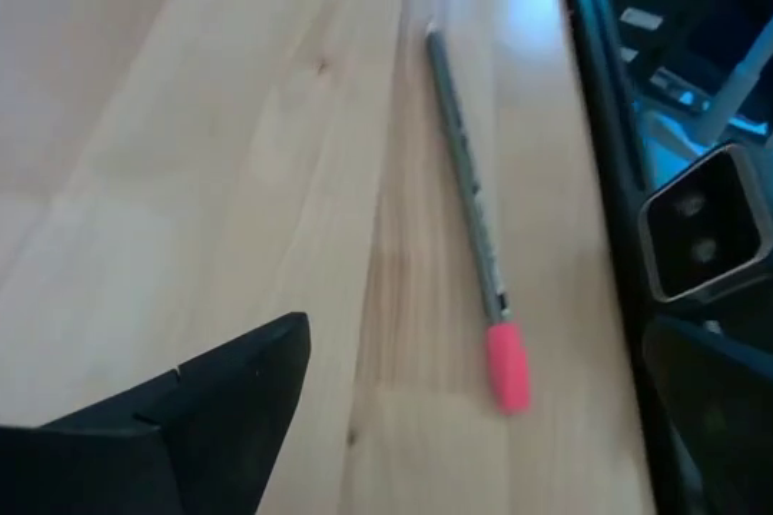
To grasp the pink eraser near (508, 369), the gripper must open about 11 millimetres.
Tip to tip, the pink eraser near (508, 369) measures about 27 millimetres.
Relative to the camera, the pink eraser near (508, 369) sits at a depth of 141 millimetres.
